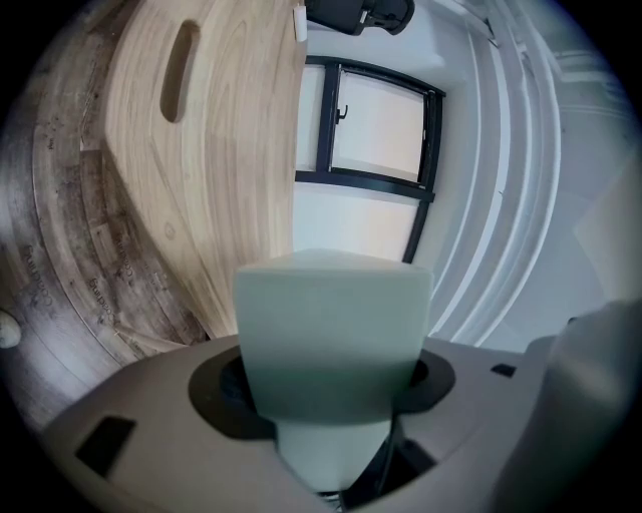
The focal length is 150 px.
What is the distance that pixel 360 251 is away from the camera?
1.231 m

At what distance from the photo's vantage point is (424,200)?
987 mm

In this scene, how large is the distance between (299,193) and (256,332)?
42.49 inches

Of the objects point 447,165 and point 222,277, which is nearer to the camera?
point 222,277

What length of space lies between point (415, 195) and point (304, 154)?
83.7 cm

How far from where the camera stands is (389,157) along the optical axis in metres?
0.910

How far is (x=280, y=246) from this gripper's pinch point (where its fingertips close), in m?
0.472

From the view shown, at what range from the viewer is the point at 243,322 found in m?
0.054

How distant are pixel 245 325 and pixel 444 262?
132.8cm

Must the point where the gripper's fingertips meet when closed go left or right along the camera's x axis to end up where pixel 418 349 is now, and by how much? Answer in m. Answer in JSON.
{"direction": "right", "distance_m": 0.036}

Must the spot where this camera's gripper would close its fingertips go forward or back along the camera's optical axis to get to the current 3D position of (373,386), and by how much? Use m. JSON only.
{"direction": "back", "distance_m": 0.054}

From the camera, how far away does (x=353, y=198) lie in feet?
3.448

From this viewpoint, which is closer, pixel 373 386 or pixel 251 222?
pixel 373 386

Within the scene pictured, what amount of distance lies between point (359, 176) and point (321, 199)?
1.005 feet

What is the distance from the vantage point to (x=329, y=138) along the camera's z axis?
0.833 meters

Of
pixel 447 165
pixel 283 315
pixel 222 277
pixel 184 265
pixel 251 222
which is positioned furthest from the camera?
pixel 447 165

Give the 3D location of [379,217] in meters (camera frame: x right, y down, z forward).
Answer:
(0.454, -0.291, 1.115)

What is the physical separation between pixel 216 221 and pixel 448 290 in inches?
58.41

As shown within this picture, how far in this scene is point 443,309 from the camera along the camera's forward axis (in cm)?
103.8

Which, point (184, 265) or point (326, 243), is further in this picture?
point (326, 243)

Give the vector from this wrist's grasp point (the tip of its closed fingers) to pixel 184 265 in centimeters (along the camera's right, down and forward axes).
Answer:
(-14.1, -4.4, 0.7)

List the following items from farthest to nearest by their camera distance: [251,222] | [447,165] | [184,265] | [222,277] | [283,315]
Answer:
[447,165] → [251,222] → [222,277] → [184,265] → [283,315]

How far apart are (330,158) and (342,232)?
53.9cm

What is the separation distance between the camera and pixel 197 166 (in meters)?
0.115

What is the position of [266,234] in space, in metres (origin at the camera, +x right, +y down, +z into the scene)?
(-0.140, -0.052, 0.372)

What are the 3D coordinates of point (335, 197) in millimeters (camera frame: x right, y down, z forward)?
(102, -413, 1043)

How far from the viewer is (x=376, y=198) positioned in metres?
1.055
